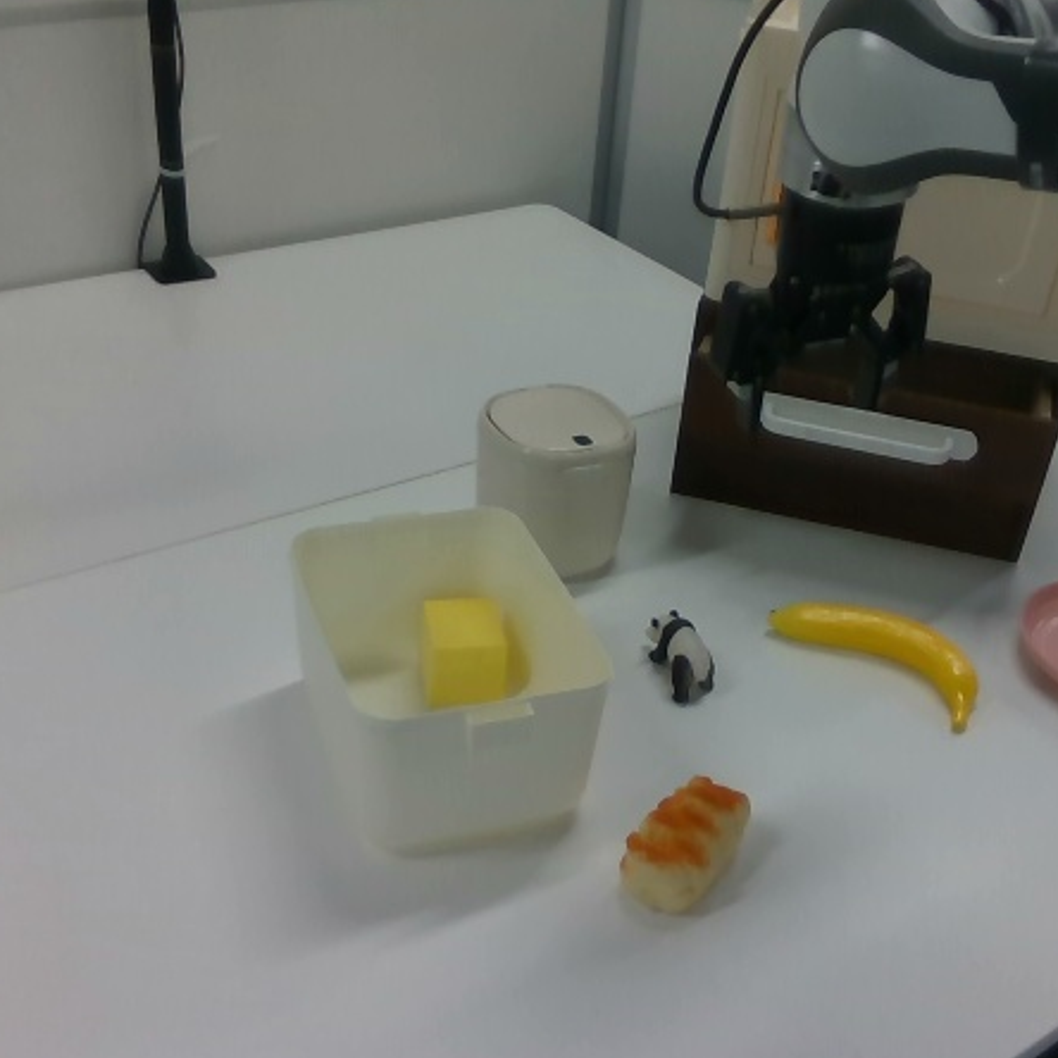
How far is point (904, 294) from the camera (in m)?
0.965
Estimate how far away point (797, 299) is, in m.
0.932
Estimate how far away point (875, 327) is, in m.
0.962
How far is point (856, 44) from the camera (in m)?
0.708
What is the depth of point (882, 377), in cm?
100.0
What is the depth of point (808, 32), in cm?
83.4
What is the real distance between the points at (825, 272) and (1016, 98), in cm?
24.5
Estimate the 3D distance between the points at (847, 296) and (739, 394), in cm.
9.5
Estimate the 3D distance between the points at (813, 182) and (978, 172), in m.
0.185
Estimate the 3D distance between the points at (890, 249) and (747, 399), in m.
0.136
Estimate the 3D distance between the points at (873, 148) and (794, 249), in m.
0.190
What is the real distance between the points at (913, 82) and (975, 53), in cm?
3.1
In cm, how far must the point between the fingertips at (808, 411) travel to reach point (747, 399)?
5.9
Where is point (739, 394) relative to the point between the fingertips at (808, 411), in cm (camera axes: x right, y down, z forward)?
-5.1, -0.8, -3.0
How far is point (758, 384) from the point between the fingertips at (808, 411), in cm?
6.1
